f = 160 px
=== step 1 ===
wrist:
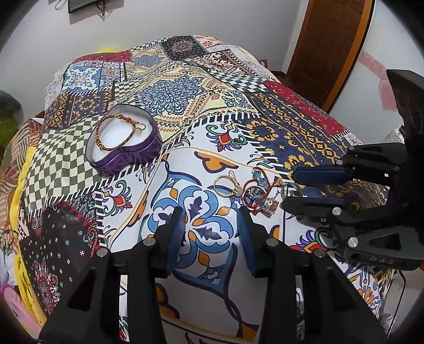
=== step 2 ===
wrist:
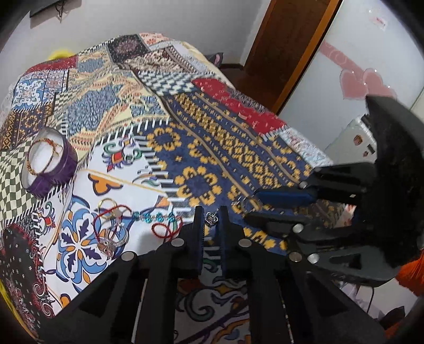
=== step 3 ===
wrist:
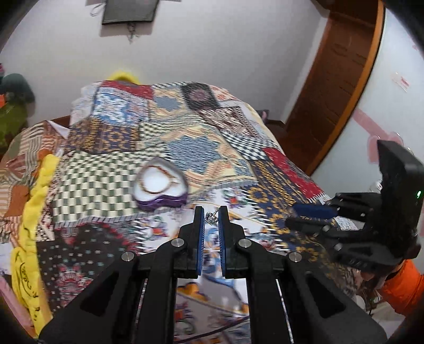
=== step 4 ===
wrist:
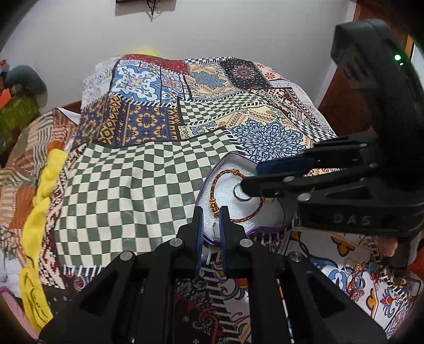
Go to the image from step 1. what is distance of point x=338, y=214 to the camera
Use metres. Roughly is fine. around 0.08 meters
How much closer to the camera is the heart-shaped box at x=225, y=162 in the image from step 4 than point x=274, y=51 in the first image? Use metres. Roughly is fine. 1.30 meters
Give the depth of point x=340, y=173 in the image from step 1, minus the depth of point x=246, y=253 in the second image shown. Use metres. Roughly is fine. 0.04 meters
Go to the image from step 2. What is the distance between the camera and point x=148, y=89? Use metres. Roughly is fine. around 0.25 meters
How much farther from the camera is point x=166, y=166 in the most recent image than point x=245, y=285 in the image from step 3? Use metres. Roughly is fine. 0.06 meters
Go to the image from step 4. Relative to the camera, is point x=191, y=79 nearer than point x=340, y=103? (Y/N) Y
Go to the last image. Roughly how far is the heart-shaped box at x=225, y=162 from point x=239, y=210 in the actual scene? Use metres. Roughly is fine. around 0.05 meters
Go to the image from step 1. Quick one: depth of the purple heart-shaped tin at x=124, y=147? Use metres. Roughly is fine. around 0.16 meters
